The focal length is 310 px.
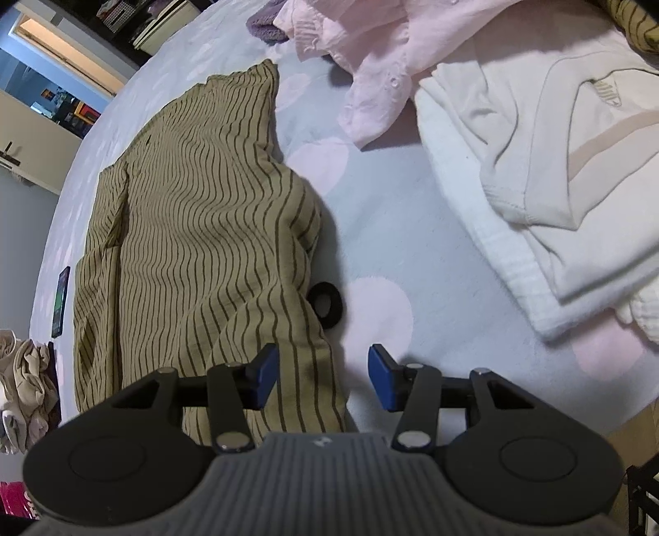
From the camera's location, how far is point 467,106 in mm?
157

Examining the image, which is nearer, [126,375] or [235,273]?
[235,273]

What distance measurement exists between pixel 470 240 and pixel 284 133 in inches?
9.35

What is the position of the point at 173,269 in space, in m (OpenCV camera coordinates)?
(-0.167, -0.010, 0.307)

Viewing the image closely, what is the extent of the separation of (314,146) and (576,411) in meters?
0.318

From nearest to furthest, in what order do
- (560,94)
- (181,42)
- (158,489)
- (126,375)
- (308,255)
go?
1. (158,489)
2. (560,94)
3. (308,255)
4. (126,375)
5. (181,42)

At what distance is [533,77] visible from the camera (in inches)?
5.26

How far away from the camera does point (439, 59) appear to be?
0.501ft

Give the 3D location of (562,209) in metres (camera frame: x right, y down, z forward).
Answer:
(0.119, -0.035, 0.120)

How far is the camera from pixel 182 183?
0.357 metres

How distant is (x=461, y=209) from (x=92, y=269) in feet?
1.795

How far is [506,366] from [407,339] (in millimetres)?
70

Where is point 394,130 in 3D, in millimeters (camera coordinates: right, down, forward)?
(61, -133, 252)

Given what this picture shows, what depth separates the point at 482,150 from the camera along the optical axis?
0.501 feet

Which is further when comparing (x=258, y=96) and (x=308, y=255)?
(x=258, y=96)

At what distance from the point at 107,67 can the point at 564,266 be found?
274.4 centimetres

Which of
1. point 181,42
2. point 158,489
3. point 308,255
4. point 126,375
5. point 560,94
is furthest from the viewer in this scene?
point 181,42

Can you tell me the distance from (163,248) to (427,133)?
1.007 feet

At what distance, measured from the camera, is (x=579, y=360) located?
5.63 inches

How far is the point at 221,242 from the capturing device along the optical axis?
0.275 meters

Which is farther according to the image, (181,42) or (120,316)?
(181,42)

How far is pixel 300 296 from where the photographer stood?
18.4cm

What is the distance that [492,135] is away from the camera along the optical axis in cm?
14.8
